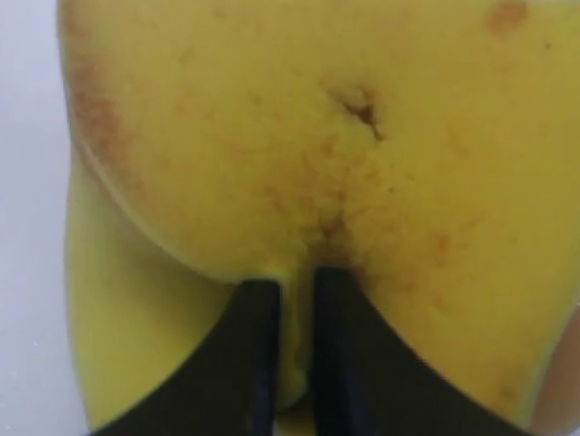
how far away is the amber blob located at (576, 365) from the camera in this shot
171 mm
what is distance of the sponge located at (397, 127) to the camera
122 mm
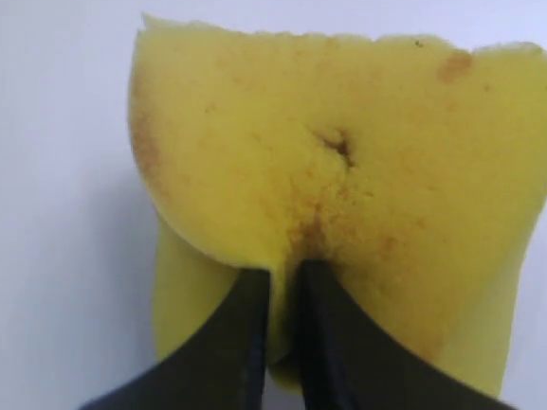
how far away is the point at (338, 234) from the camera in this shot
120 mm
what is distance of the sponge located at (358, 155) to the camera
123 mm
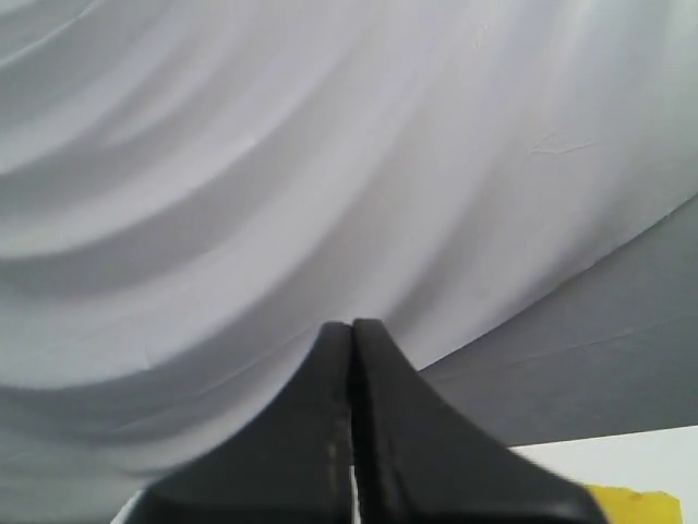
how far away is the sponge located at (638, 502) from the camera in this shot
405 mm
what is distance of the point at (101, 462) to the camera
1294 mm
